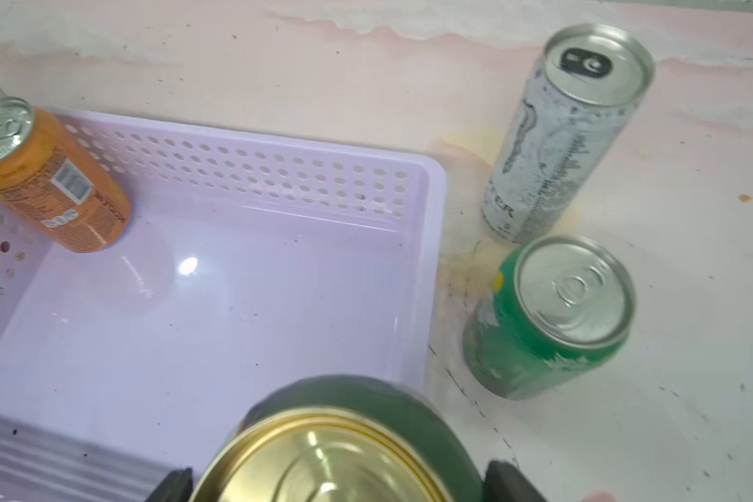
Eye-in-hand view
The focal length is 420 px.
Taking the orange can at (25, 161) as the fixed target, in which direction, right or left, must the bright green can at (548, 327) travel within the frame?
left
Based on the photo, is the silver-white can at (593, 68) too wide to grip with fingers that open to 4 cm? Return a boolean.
true
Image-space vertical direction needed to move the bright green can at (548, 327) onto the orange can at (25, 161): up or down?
up
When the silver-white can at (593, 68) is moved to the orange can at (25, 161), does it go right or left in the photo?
left
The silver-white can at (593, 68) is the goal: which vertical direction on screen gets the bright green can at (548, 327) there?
up
